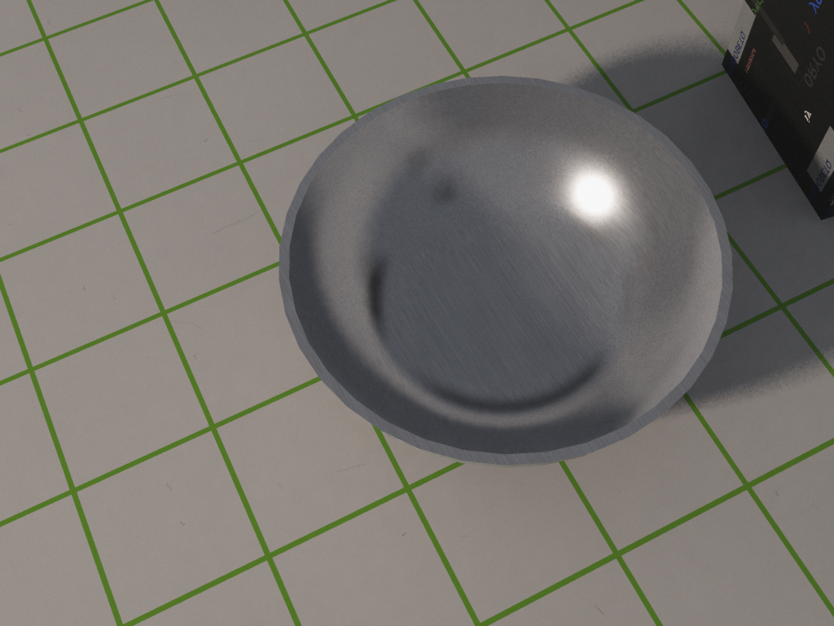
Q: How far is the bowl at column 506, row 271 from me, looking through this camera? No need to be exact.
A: I'd estimate 34 cm.
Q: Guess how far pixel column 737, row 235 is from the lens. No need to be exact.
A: Around 35 cm.
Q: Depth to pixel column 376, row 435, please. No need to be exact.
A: It's 32 cm away.
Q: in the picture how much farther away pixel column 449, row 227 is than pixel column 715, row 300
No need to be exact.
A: By about 6 cm.
